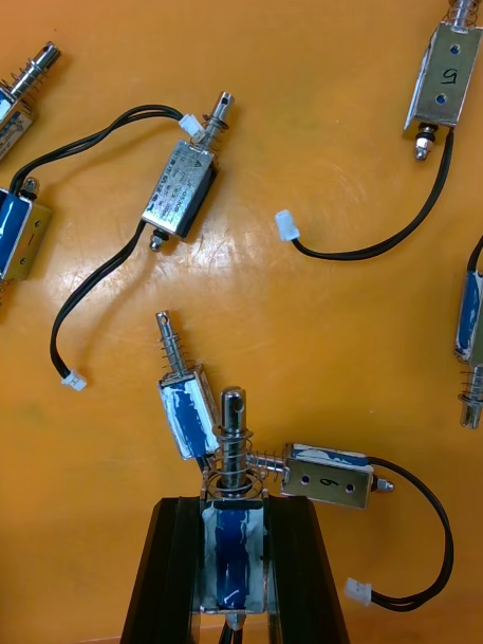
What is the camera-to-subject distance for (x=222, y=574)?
0.093 m

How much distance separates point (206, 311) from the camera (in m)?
0.154

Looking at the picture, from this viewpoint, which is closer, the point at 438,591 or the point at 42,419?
the point at 438,591

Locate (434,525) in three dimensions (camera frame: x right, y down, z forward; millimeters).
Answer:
(71, 74, 153)

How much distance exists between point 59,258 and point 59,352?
1.45 inches

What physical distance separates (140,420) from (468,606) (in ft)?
0.453

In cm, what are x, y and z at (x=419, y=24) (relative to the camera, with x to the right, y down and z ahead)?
(6.0, -10.0, 13.7)

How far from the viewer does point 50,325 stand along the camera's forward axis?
162 mm

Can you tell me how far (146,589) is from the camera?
0.247ft

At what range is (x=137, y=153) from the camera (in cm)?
15.2

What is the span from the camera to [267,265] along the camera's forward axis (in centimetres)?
15.0

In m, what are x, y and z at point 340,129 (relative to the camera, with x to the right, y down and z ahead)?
(0.035, -0.067, 0.143)

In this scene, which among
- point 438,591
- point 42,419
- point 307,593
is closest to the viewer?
point 307,593

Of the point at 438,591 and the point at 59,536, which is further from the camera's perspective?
the point at 59,536

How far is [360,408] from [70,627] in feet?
0.498

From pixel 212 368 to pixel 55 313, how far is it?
0.215ft

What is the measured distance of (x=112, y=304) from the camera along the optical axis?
0.518 ft

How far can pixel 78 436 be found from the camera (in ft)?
0.542

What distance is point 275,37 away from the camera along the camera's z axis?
0.142m

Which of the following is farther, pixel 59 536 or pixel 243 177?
pixel 59 536

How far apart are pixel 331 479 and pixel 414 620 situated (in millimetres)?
65

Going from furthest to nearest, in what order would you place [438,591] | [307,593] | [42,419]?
[42,419], [438,591], [307,593]

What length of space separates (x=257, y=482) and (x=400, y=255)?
3.62 inches
